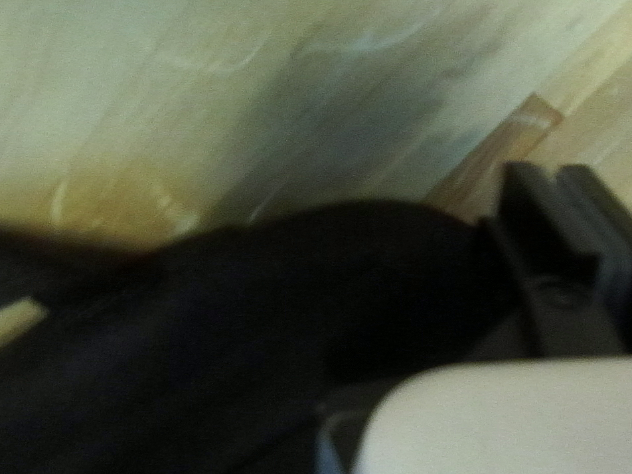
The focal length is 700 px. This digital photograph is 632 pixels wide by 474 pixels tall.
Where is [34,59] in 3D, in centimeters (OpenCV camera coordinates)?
(-4.5, -2.8, 10.8)

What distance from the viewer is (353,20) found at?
0.138 m

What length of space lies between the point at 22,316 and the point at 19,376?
13 mm

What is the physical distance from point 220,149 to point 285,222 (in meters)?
0.028

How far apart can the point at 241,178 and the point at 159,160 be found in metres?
0.024

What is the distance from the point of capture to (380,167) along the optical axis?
187mm

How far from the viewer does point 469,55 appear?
168 millimetres

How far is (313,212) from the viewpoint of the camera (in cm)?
17.4

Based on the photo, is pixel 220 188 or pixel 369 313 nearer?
pixel 220 188

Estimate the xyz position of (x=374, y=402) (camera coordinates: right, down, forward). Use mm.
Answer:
(8, 23, 99)

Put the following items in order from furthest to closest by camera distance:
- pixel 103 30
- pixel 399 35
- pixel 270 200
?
pixel 270 200 > pixel 399 35 > pixel 103 30

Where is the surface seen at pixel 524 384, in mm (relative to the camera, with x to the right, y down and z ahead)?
(25, 18, 88)

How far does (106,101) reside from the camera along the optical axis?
12.2 cm

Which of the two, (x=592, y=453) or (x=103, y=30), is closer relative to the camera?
(x=592, y=453)

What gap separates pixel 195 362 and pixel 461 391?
0.299 feet

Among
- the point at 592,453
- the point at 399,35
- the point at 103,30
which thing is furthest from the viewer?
the point at 399,35

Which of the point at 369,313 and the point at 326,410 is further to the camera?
the point at 369,313

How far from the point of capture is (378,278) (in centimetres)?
17.5

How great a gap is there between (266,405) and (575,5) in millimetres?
128

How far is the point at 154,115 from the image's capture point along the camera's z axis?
13.1 cm

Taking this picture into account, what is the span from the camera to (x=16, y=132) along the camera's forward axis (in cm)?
11.7

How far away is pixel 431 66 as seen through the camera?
0.163 metres

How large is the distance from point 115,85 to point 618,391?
0.091 meters
